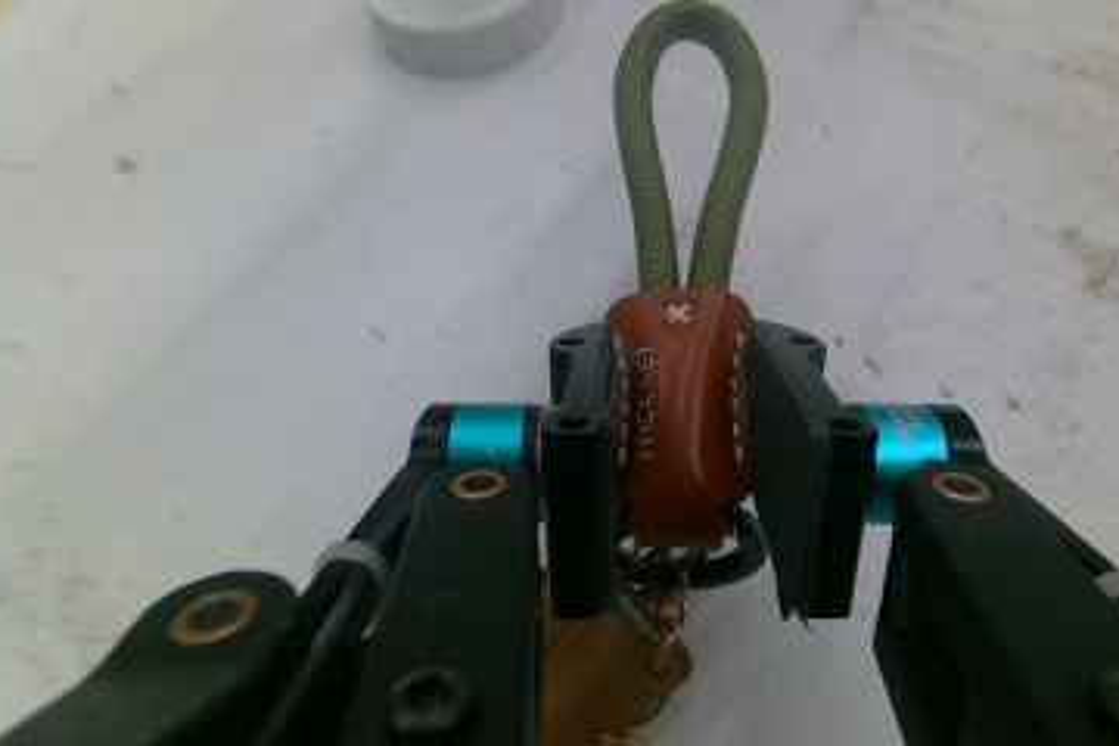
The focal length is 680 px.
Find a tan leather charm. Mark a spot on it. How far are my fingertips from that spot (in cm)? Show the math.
Where the fingertips would meet: pixel (679, 417), depth ≈ 11.4 cm
Tan leather charm: pixel (682, 327), depth ≈ 10.1 cm
Ahead = object depth - fingertip depth = 10.1 - 11.4 = -1.3 cm
Right of the fingertips ≈ -0.1 cm
Down from the fingertips ≈ -1.4 cm
Total distance = √(ahead² + right² + down²) = √((-1.3)² + (-0.1)² + (-1.4)²) = 1.9 cm
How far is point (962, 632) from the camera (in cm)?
5.8
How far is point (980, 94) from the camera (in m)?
0.183
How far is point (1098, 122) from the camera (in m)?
0.176
